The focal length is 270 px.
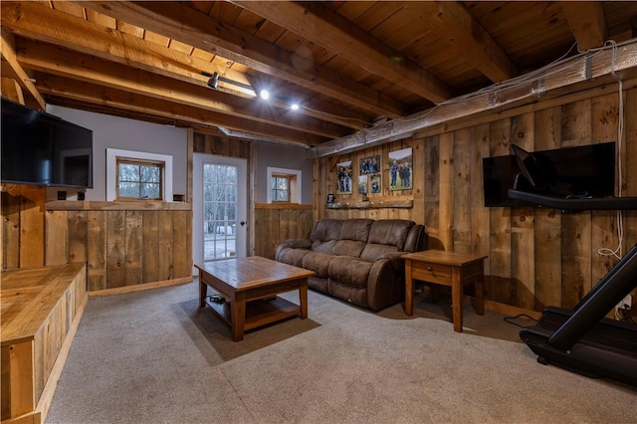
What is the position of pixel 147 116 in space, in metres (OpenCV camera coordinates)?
(-2.38, -1.33, 3.78)

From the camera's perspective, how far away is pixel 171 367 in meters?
1.87

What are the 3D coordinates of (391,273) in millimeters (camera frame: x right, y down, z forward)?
(800, 669, 2955)

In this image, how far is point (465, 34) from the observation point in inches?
72.7

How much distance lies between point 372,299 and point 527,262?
1.58 metres

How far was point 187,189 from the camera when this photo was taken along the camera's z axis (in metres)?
4.13

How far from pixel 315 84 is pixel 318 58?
0.22m

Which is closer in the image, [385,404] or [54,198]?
[385,404]

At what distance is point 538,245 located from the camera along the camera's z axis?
2.63 m

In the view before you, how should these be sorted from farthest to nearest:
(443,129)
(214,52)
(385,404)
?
(443,129) > (214,52) > (385,404)

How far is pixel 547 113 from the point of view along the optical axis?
8.42ft

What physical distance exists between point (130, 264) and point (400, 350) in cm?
350

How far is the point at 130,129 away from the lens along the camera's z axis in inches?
144

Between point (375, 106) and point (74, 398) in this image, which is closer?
point (74, 398)

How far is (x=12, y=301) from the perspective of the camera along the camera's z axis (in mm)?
1771

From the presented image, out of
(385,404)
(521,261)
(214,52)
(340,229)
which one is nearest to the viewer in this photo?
(385,404)

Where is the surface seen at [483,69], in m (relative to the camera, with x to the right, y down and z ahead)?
(1.42, -1.23, 2.33)

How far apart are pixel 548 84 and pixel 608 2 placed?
0.57m

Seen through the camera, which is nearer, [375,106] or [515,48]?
[515,48]

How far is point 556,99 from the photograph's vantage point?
8.11 ft

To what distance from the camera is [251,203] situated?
4.78m

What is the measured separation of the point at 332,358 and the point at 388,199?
2.63 metres

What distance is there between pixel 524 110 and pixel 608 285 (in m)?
1.79
